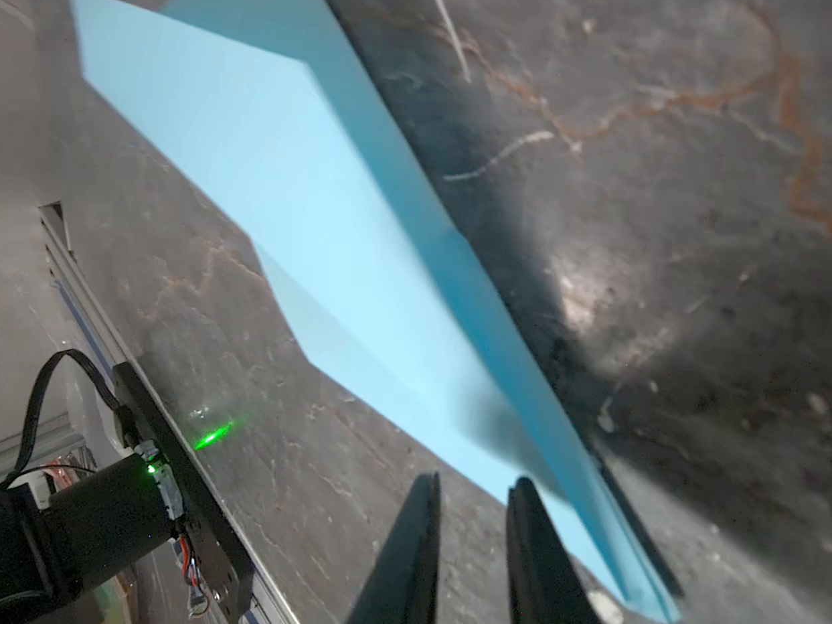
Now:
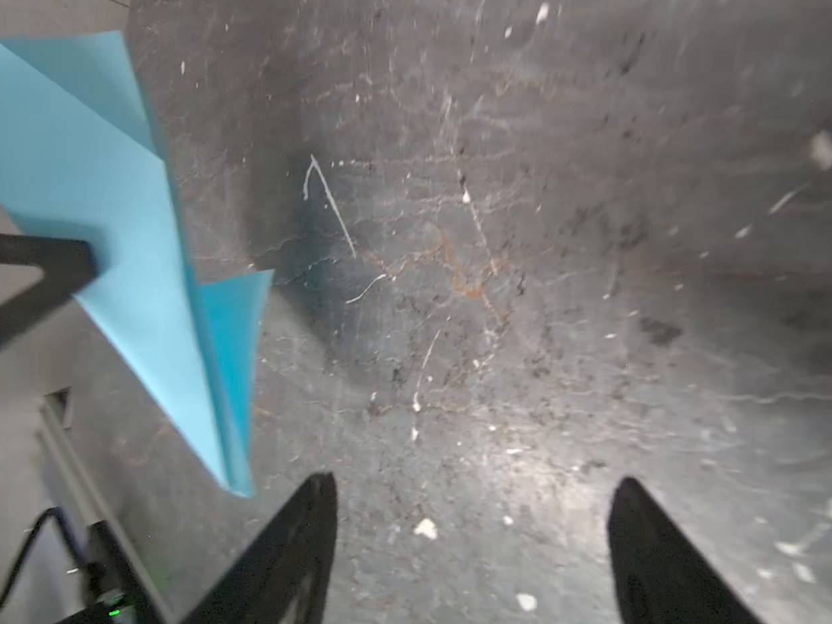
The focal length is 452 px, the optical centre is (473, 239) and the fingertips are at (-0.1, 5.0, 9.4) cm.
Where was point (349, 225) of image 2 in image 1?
[453, 1]
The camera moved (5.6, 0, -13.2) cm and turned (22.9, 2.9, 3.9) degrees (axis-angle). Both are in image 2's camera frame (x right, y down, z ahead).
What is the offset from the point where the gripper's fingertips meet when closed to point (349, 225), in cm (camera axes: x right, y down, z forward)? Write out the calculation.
In image 1: (453, 1)
Lens distortion: small
Without the rotation = (453, 1) rotated by (-22.9, -2.9, -3.9) degrees = (425, 202)
Parallax in x = 425 - 349 = 76 px
Pixels from centre = 425 - 473 = -48 px
Depth = (focal length · move right - pixels from centre · move ahead) / parallax = (452 · 5.6 - (-48) · (-13.2)) / 76 = (2531.2 - 633.6) / 76 = 1897.6 / 76 = 25.0 cm
Right of the camera = (x - centre x) · depth / focal length = (349 - 473) · 25.0 / 452 = -6.9 cm
Down from the camera = (y - centre y) · depth / focal length = (225 - 239) · 25.0 / 452 = -0.8 cm
Offset = (right, down, depth) - fingertips = (-6.9, -0.8, 25.0) - (-0.1, 5.0, 9.4) = (-6.8, -5.8, 15.6) cm
If I closed now, would that point be between the fingertips? no
